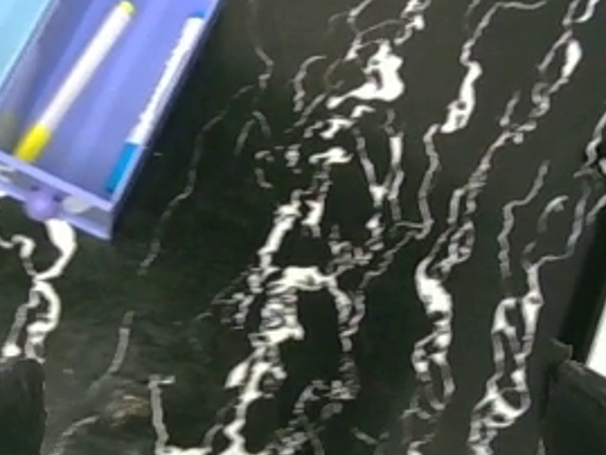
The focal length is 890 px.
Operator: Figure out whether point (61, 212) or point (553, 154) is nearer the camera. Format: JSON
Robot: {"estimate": "point (61, 212)"}
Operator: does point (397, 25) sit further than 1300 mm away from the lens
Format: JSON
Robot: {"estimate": false}
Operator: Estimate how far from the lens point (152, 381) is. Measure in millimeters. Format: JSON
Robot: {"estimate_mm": 492}
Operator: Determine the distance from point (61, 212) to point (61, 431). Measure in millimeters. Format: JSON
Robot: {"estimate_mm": 120}
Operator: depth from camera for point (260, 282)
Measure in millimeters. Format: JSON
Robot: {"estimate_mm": 516}
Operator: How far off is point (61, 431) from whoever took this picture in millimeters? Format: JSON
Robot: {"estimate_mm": 477}
